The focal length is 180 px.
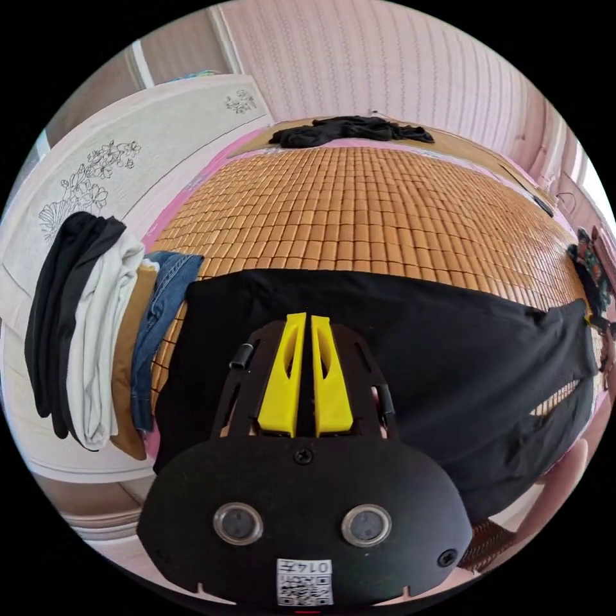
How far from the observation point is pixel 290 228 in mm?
336

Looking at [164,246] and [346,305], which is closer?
[346,305]

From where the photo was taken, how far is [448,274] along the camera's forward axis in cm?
24.8

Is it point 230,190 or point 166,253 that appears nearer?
point 166,253

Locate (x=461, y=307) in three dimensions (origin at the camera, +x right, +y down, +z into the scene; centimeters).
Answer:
(22.1, -0.9, 21.1)

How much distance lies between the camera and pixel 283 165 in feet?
1.66

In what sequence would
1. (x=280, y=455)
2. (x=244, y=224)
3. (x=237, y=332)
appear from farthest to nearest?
(x=244, y=224) > (x=237, y=332) > (x=280, y=455)

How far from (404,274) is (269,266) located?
22.1cm

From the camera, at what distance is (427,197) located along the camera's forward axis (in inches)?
13.55

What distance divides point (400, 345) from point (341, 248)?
0.19 metres

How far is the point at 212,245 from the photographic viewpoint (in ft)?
1.16

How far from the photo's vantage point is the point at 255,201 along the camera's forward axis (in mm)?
408

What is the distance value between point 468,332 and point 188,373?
16.28 inches

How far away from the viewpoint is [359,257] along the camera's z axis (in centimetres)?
28.2

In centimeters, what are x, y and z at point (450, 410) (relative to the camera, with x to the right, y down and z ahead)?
(16.7, 11.6, 15.9)

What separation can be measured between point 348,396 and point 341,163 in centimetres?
65.6

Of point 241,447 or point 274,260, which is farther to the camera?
point 274,260

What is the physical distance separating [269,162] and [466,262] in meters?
0.73

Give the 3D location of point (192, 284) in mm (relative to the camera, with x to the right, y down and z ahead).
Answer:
(-224, -55, 295)

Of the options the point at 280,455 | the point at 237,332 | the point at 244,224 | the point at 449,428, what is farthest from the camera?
the point at 244,224

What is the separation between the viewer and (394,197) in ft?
1.15

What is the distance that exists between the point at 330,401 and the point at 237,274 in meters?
0.28

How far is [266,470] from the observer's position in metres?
0.04
